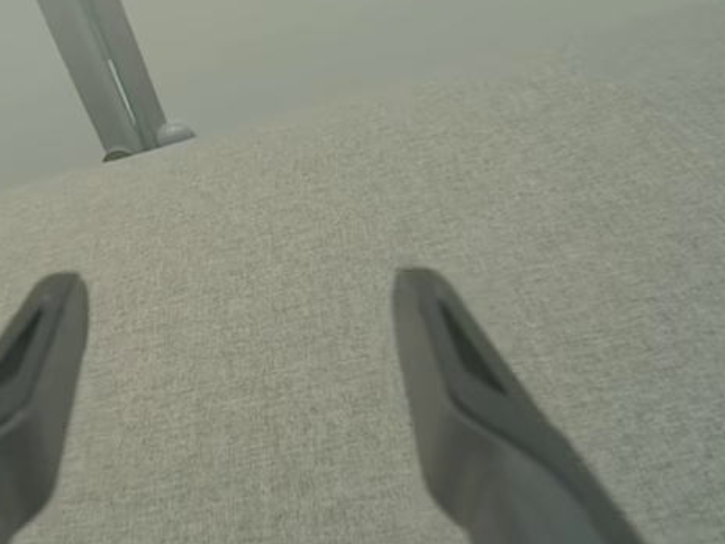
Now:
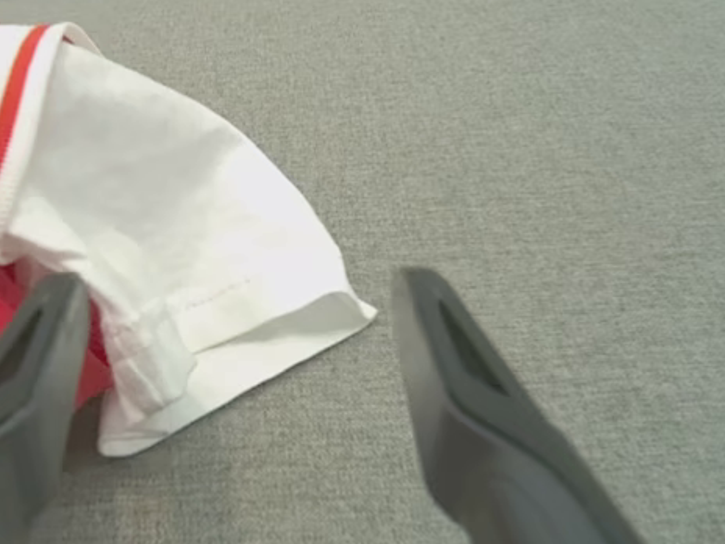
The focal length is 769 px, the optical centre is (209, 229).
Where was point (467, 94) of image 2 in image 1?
[519, 223]
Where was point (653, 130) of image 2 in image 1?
[716, 236]
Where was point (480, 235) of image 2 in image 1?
[551, 386]
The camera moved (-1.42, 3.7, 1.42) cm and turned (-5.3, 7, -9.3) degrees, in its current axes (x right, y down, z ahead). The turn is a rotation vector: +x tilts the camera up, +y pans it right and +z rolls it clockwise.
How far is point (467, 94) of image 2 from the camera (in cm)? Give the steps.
Same point in image 1: (519, 223)
Lens distortion: small
Without the rotation = (519, 223) rotated by (5.3, -7, 9.3) degrees = (418, 194)
Shift in y = 194 - 94 = 100 px
Pixels from centre = 194 - 229 = -35 px
Depth = (focal length * move down - pixels from centre * move ahead) / shift = (769 * 3.7 - (-35) * 1.42) / 100 = (2845.3 - (-49.7)) / 100 = 2895 / 100 = 28.9 cm
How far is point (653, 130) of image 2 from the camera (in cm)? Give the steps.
Same point in image 1: (716, 236)
Lens distortion: small
Without the rotation = (716, 236) rotated by (5.3, -7, 9.3) degrees = (589, 236)
Shift in y = 236 - 130 = 106 px
Pixels from centre = 236 - 229 = 7 px
Depth = (focal length * move down - pixels from centre * move ahead) / shift = (769 * 3.7 - 7 * 1.42) / 106 = (2845.3 - 9.94) / 106 = 2835.36 / 106 = 26.7 cm
